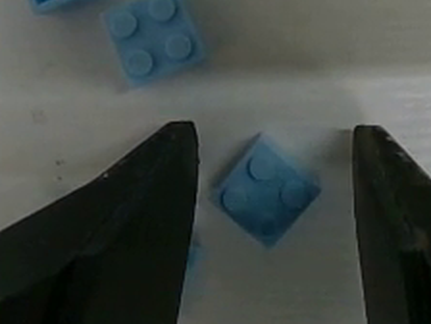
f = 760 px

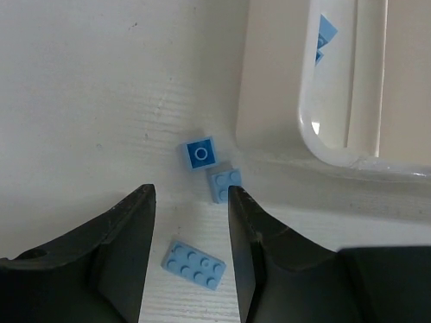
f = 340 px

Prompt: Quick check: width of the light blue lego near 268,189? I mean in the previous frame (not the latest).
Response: 0.017 meters.

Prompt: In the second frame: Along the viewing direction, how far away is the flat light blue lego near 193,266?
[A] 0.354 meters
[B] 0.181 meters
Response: [B] 0.181 meters

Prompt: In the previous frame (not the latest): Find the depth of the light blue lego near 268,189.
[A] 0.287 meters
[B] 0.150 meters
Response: [B] 0.150 meters

